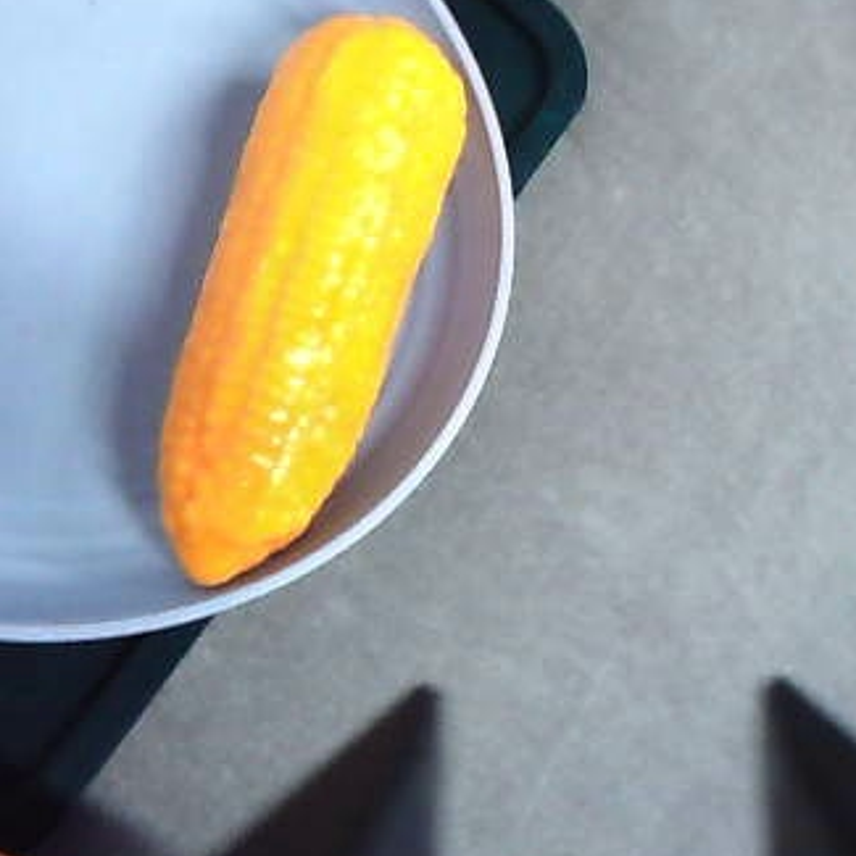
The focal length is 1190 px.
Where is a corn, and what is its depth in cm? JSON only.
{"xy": [314, 293], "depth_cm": 25.9}
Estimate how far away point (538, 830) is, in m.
0.31
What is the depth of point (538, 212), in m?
0.34
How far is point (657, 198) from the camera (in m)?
0.36
